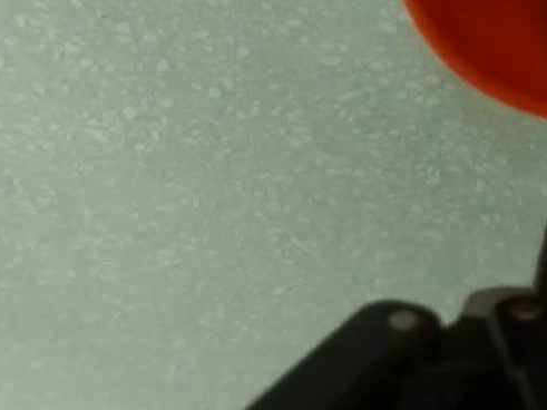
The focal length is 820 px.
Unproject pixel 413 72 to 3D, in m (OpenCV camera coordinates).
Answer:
(0.048, -0.046, 0.280)

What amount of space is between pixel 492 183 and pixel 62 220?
0.19 meters

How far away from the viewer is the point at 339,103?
0.30 meters

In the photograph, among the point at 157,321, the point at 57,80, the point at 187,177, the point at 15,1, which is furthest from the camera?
the point at 157,321

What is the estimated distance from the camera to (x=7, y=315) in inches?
17.21

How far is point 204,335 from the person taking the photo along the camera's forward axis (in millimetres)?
418

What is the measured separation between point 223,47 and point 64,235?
0.14m

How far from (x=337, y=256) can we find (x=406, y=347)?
0.791ft

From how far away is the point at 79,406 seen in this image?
48.9 cm

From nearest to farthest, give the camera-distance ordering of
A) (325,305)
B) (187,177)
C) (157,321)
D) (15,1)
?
(15,1) < (187,177) < (325,305) < (157,321)

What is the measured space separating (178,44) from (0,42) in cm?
6.5

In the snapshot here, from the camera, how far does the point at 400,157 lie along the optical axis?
0.31 meters

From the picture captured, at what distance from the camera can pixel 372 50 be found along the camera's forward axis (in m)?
0.28

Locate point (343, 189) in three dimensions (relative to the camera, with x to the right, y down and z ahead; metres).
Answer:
(0.028, -0.006, 0.327)

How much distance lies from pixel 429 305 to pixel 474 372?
10.07 inches

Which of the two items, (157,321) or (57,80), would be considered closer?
(57,80)

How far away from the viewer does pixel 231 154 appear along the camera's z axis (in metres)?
0.33

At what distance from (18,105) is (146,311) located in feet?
0.41

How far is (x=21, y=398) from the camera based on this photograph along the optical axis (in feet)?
1.62

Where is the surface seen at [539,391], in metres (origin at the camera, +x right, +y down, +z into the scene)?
(0.033, 0.023, 0.098)

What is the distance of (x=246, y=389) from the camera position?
1.462ft

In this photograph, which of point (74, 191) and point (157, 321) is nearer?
point (74, 191)

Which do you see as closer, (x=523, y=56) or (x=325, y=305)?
(x=523, y=56)
